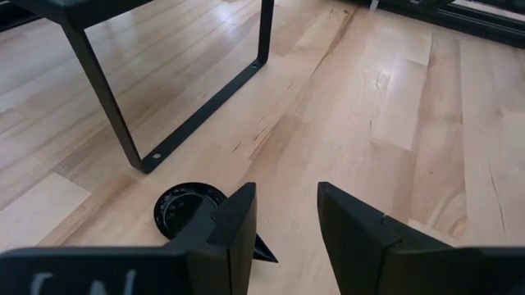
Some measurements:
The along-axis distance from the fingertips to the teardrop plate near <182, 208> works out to 7.3 centimeters.
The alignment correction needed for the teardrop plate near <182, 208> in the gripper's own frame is 7.1 centimeters left and 5.2 centimeters down.
